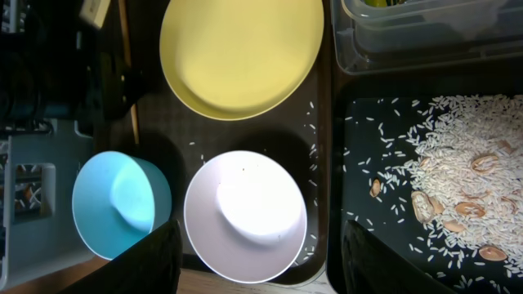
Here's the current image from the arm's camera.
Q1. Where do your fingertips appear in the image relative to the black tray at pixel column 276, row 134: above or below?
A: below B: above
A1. A

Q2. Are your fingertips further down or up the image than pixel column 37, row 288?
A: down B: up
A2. B

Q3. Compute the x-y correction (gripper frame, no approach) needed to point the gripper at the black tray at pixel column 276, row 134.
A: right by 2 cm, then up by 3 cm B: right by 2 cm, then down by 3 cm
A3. B

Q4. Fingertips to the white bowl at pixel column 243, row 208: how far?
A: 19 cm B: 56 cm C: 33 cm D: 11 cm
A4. A

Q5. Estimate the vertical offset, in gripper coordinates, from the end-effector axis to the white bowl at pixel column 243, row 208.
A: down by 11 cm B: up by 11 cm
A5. A

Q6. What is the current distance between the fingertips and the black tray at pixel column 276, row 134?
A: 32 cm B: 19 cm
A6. B

